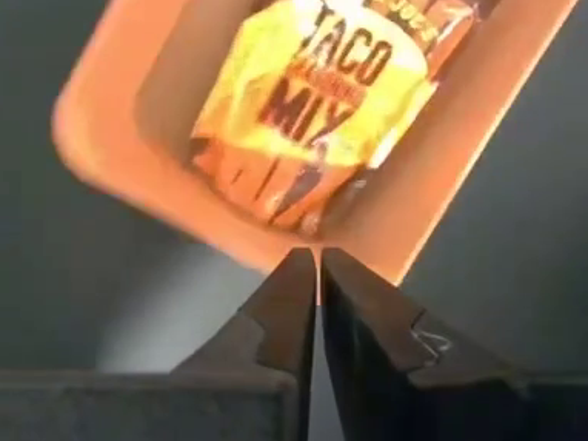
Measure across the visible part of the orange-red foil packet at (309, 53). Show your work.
Real size ≈ 7.4 cm
Edges: (252, 15), (412, 121)
Size in the image = sqrt((412 - 252)^2 + (121 - 15)^2) = 192 px
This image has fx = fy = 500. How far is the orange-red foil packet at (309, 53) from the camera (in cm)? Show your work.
Depth = focal length * real size / size in the image = 500 * 7.4 / 192 = 19.3 cm
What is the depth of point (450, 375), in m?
0.056
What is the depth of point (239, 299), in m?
0.243
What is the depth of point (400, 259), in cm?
16.8
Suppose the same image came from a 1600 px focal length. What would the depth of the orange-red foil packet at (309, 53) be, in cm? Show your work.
Depth = focal length * real size / size in the image = 1600 * 7.4 / 192 = 61.7 cm
